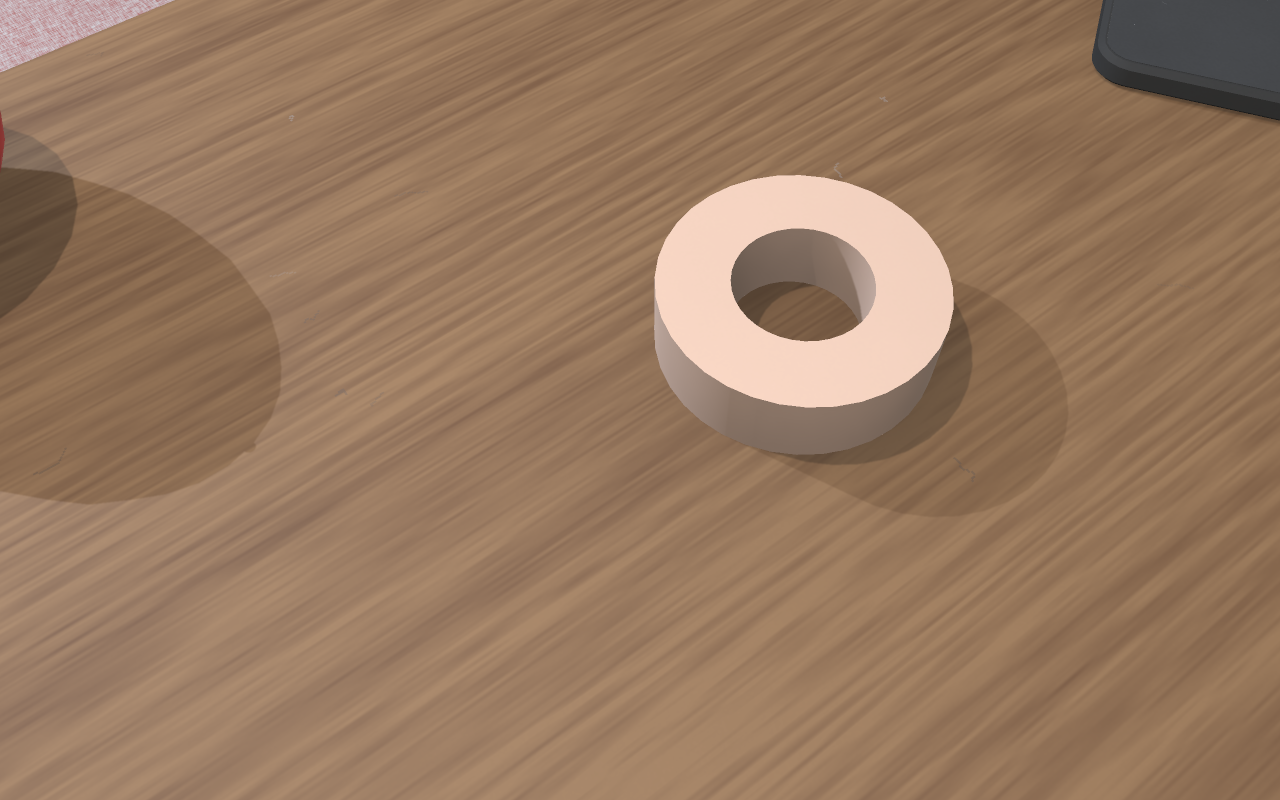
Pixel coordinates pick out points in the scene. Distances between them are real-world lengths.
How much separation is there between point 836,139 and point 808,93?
0.74 inches

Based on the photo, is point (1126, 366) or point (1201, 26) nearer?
point (1126, 366)

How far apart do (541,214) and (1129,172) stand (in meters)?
0.153

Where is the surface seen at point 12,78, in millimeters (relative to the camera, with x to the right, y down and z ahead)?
(-175, -90, 314)

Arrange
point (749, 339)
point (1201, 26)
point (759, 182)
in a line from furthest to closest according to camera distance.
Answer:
point (1201, 26)
point (759, 182)
point (749, 339)

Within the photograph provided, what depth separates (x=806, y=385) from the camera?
0.764ft

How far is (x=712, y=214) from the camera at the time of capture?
25.9 cm

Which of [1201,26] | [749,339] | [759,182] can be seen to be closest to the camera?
[749,339]

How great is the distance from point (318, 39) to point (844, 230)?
0.167 m

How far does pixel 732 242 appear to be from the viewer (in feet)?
0.835

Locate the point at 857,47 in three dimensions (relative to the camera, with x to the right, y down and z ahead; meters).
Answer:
(0.062, -0.100, 0.320)

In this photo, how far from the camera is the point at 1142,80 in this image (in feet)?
1.000

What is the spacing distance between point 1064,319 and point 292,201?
0.634ft

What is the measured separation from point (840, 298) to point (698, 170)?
54mm

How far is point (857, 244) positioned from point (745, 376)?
4.5 cm

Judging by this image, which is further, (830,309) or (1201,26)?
(1201,26)

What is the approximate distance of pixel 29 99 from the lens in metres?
0.310

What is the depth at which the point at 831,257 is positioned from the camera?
0.261 meters

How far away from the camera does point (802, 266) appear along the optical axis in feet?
0.878

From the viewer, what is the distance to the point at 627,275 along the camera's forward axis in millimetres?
274

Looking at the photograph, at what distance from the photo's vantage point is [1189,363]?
25.9cm

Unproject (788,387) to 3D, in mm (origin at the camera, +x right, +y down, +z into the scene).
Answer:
(31, -3, 233)
